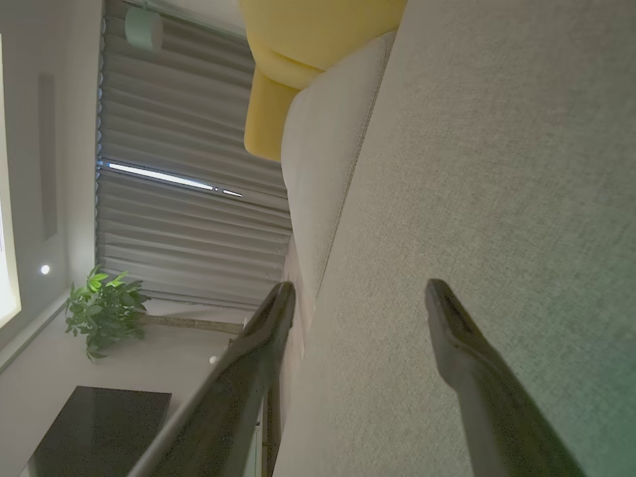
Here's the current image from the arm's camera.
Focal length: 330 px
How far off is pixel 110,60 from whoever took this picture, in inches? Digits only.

128.9

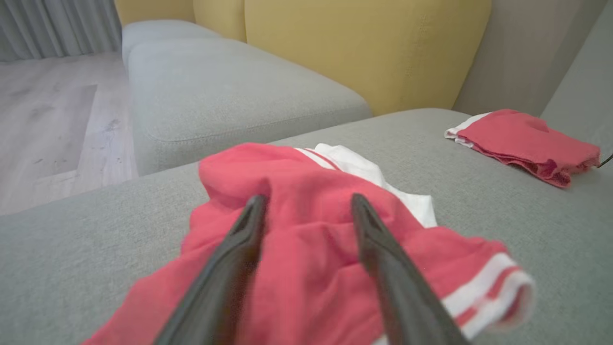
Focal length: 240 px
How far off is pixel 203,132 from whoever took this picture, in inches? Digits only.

17.1

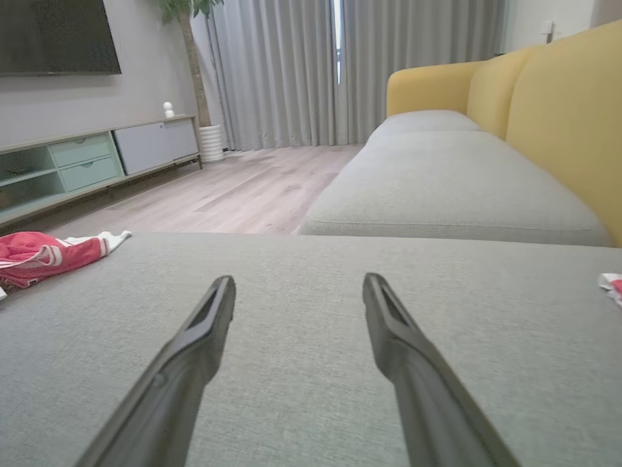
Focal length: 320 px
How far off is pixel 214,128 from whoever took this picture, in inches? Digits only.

130.5

